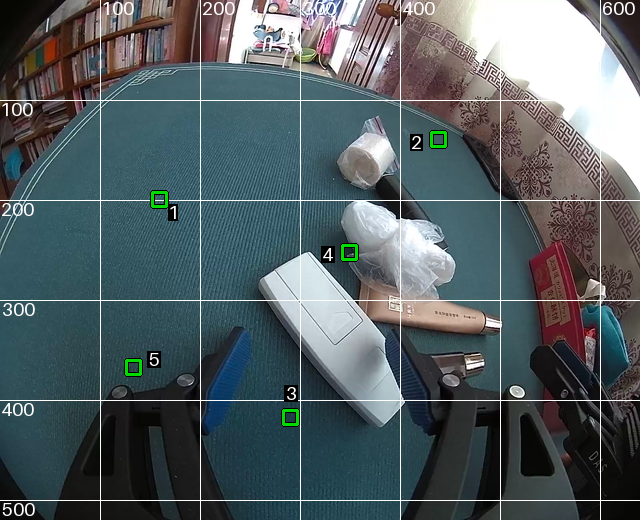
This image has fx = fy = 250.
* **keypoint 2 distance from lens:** 328 mm
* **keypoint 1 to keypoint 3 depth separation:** 38 mm
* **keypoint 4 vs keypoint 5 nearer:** Keypoint 5
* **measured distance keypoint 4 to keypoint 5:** 152 mm
